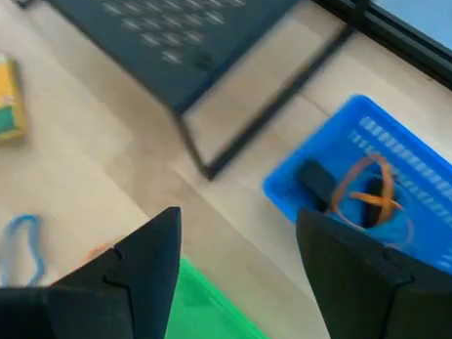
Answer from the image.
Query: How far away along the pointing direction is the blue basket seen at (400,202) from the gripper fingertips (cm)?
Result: 14.1 cm.
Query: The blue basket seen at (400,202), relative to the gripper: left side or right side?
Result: Right.
